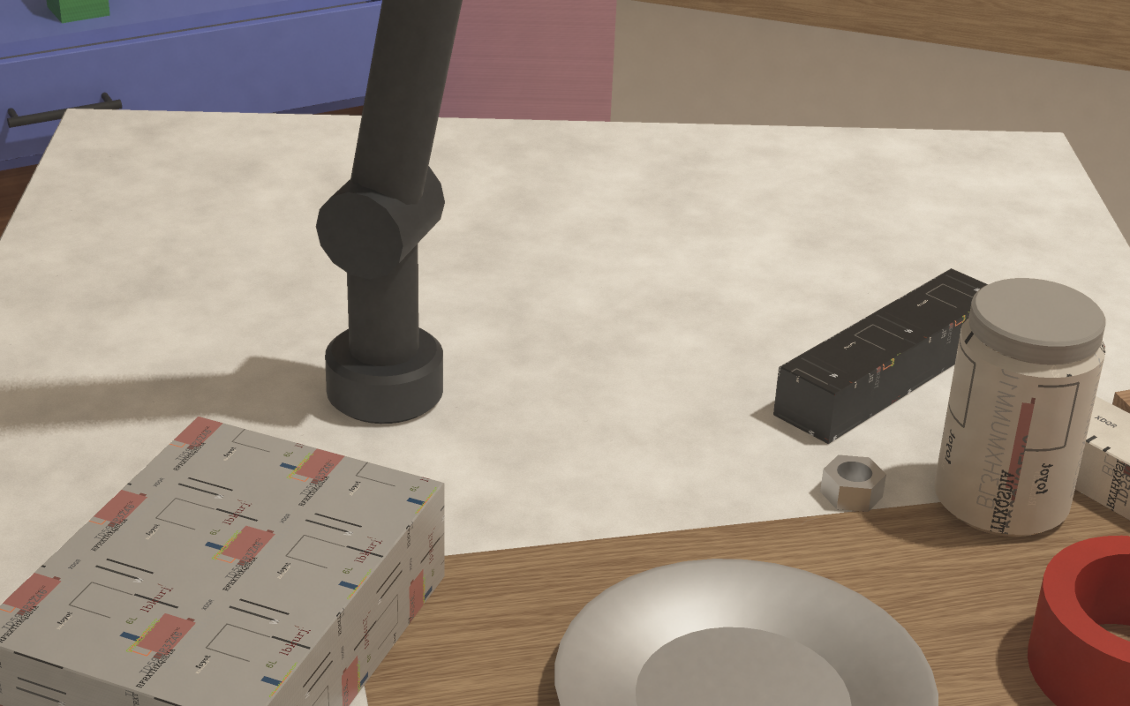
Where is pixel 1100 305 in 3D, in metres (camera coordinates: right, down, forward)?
(0.377, -0.033, 1.291)

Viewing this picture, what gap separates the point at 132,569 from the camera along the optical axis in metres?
0.90

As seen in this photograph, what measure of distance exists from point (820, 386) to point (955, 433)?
0.10 meters

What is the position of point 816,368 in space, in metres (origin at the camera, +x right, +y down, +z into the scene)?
(0.156, 0.010, 1.137)

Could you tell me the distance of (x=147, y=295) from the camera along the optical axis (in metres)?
1.26

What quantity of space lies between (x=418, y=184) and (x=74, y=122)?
530 mm

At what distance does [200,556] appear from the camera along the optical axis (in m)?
0.91

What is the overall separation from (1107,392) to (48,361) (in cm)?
68.7

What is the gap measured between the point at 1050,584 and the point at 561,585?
0.851 ft

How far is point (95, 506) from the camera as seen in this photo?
1054 mm

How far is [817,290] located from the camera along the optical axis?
129.5 centimetres

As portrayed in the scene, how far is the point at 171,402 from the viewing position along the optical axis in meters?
1.15

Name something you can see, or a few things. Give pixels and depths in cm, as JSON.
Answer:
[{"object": "nut", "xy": [853, 483], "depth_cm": 106.9}]

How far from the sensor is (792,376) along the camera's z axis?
1133 millimetres

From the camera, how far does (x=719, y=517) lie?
1.06 m

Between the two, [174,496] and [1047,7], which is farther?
[1047,7]

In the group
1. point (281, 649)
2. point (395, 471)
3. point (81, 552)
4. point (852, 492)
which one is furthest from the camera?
point (852, 492)

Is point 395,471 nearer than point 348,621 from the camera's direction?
No
